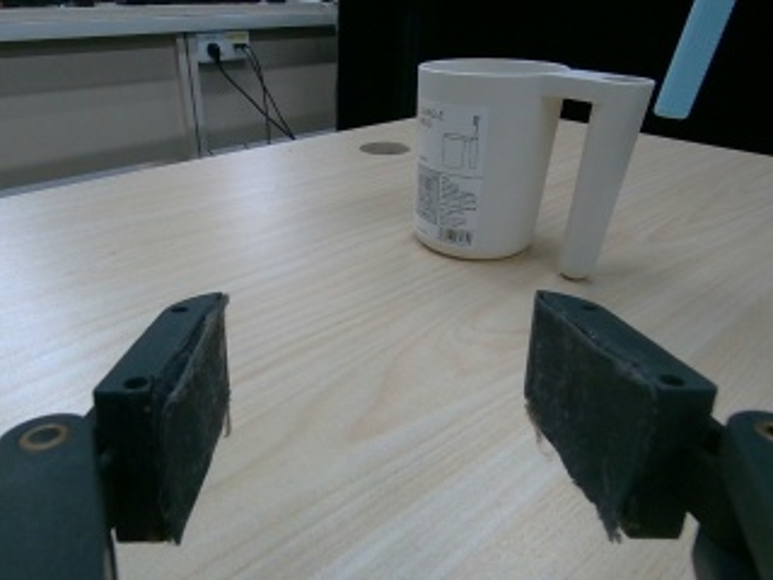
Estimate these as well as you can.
Whats the length of the printed label at [452, 124]
Measure in cm. Leave out the unit.
7.2

Please tell me the depth of the white mug at [489, 100] as seen from the camera. Measure in cm. Leave out the unit.
24.6

How far apart are the white mug at [489, 100] and the printed label at [452, 124] in real space, point to point (cm)? Leave out the unit.
2.0

Depth estimate for the printed label at [452, 124], please. Measure in cm. Leave out the unit.
25.8

